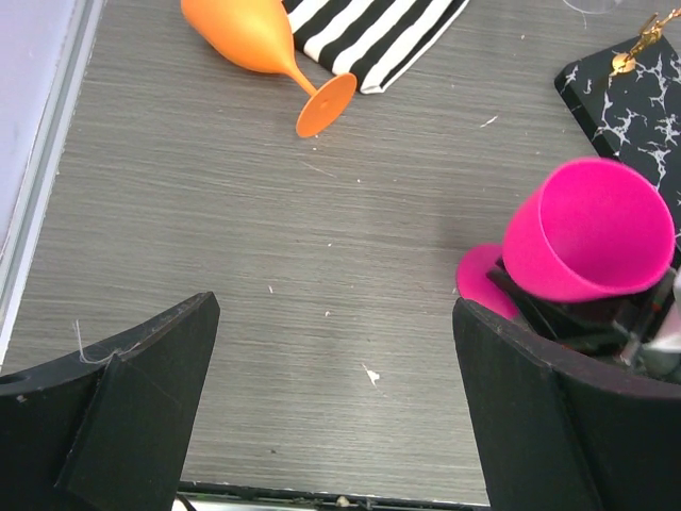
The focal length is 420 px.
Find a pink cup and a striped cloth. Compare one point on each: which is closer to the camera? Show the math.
Pink cup: pixel (592, 236), depth ≈ 29.3 cm
Striped cloth: pixel (372, 39), depth ≈ 44.5 cm
Comparison: 29.3 < 44.5
Closer to the camera: pink cup
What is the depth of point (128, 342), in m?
0.10
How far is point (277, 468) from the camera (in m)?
0.35
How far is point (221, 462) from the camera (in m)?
0.35
